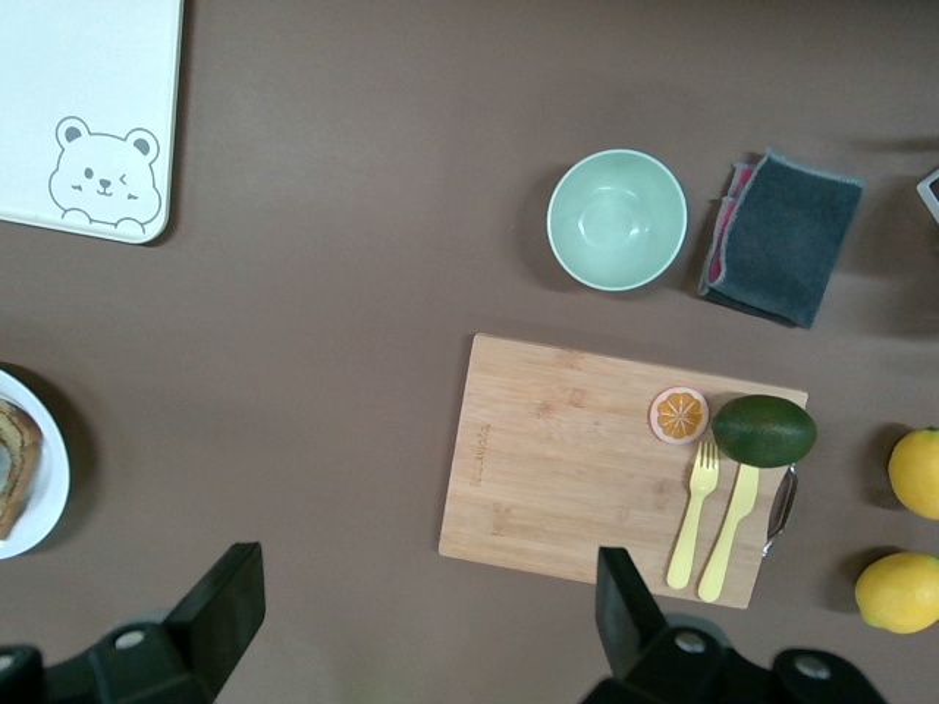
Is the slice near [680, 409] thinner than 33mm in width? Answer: Nope.
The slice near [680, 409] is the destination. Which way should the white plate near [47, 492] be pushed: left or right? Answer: Right.
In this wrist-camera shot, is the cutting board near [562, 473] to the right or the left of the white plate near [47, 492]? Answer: Right.
